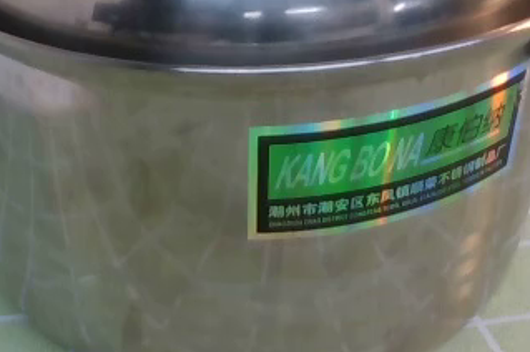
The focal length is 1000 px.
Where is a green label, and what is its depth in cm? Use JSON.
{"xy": [381, 150], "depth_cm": 26.3}
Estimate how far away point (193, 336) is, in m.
0.311
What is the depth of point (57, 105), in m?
0.269
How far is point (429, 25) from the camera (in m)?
0.248
